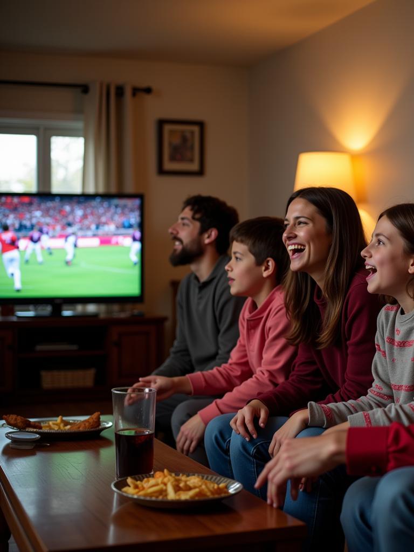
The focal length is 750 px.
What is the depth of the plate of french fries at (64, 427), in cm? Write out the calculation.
Edge pixels: (4, 425), (111, 422)
True size ≈ 29.9 cm
Size in pixels = √((111 - 4)² + (425 - 422)²) = 107 px
Distance from the camera = focal length · true size / size in pixels = 750 · 29.9 / 107 = 209.6 cm
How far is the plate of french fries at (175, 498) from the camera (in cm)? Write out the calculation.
Edge pixels: (110, 487), (242, 487)
True size ≈ 25.1 cm
Size in pixels = 242 - 110 = 132 px
Distance from the camera = focal length · true size / size in pixels = 750 · 25.1 / 132 = 142.6 cm
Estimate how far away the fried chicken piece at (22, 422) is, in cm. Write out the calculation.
Edge pixels: (3, 418), (42, 428)
True size ≈ 11.2 cm
Size in pixels = √((42 - 3)² + (428 - 418)²) = 40 px
Distance from the camera = focal length · true size / size in pixels = 750 · 11.2 / 40 = 210.0 cm
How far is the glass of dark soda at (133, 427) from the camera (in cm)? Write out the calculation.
Edge pixels: (132, 386), (137, 475)
True size ≈ 19.4 cm
Size in pixels = √((137 - 132)² + (475 - 386)²) = 89 px
Distance from the camera = focal length · true size / size in pixels = 750 · 19.4 / 89 = 163.5 cm
